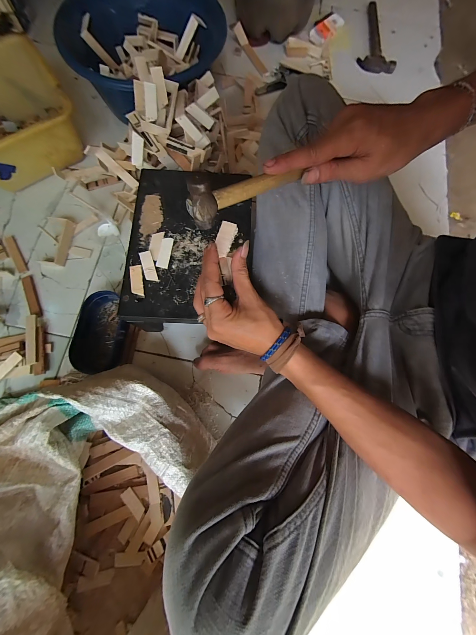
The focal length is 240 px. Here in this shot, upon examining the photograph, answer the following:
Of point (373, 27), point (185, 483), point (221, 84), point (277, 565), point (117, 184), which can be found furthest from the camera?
point (373, 27)

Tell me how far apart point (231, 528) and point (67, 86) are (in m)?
1.032

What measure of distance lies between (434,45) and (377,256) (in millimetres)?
924

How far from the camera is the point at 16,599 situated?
0.852 ft

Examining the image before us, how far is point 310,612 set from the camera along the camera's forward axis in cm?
18.7

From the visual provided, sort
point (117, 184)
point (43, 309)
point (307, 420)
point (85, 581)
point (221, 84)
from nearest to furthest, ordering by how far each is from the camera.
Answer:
point (307, 420)
point (85, 581)
point (43, 309)
point (117, 184)
point (221, 84)

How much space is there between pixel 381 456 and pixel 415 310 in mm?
200

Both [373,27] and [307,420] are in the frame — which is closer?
[307,420]

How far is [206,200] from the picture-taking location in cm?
21.7

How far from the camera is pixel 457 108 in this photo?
23.4cm

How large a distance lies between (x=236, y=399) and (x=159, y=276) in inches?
10.78

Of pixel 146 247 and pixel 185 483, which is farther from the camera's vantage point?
pixel 146 247

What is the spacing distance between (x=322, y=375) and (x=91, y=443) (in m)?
0.422

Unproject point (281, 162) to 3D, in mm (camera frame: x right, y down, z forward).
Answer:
(42, -149, 230)

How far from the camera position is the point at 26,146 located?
471 millimetres

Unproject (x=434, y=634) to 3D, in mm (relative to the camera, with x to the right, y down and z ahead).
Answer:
(336, 541, 408)

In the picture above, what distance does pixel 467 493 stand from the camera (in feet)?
0.651

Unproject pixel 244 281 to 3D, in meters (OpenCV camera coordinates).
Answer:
(0.008, -0.043, 0.285)

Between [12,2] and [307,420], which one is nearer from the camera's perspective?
[307,420]

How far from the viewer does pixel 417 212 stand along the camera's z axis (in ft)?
1.980

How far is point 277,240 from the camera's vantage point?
0.405m

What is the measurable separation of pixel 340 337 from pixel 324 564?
261mm

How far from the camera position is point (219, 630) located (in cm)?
15.9
